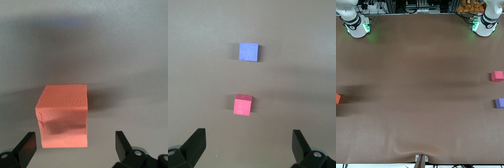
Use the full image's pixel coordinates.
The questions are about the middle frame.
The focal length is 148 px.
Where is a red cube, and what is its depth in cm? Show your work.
Location: (242, 105)
Endpoints: (241, 115), (244, 94)
Size in the image = √((244 - 241)² + (115 - 94)²) = 21 px
Real size ≈ 8.0 cm
Depth = focal length × real size / size in the image = 148 × 8.0 / 21 = 56.4 cm
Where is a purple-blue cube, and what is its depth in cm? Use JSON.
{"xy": [249, 52], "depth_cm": 49.7}
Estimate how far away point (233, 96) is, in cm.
59.4
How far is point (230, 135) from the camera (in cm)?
63.3
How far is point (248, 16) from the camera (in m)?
0.526
